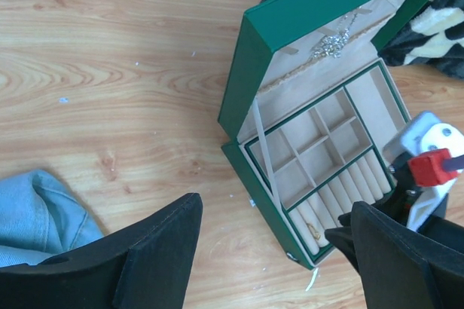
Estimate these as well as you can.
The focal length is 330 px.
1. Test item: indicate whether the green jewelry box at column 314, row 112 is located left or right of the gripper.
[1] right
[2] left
[1]
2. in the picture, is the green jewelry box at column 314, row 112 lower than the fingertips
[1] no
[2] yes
[1]
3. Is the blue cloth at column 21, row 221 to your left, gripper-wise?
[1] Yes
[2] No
[1]
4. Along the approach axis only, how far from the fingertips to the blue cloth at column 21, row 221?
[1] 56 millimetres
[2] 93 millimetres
[1]
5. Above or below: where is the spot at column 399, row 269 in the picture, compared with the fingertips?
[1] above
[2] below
[2]
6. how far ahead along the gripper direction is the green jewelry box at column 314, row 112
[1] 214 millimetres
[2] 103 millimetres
[1]
